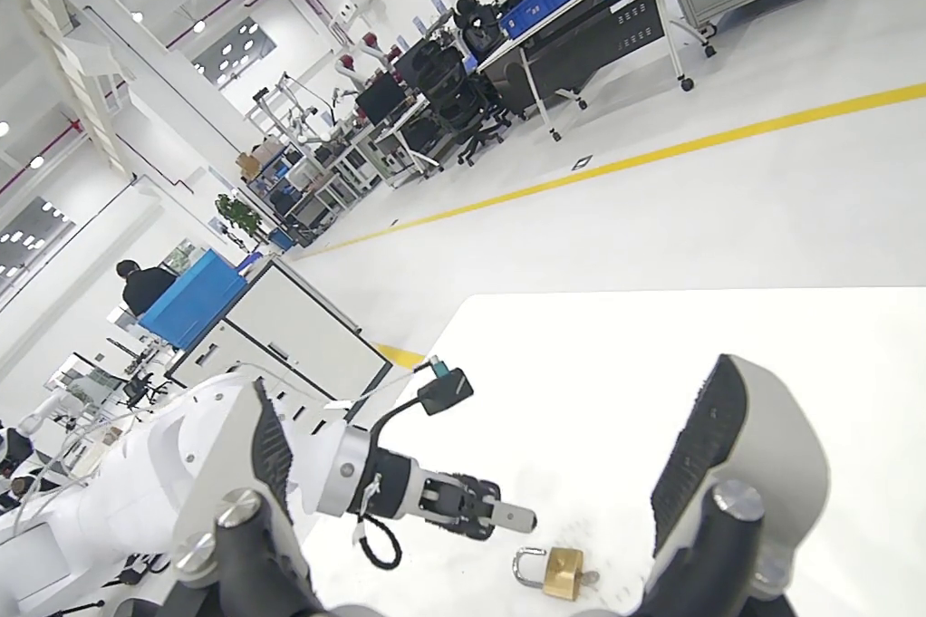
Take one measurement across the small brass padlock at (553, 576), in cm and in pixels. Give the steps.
Physical span ~ 4.5 cm
Edges: (549, 594), (560, 548)
Span in pixels = sqrt((560 - 549)**2 + (594 - 548)**2) = 47 px
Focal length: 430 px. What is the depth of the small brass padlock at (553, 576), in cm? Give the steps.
Depth = focal length * physical span / span in pixels = 430 * 4.5 / 47 = 41.2 cm
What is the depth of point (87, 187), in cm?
564.5
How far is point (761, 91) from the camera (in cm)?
196.5
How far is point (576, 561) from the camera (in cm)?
40.8
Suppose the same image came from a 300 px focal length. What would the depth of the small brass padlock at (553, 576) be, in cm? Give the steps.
Depth = focal length * physical span / span in pixels = 300 * 4.5 / 47 = 28.7 cm
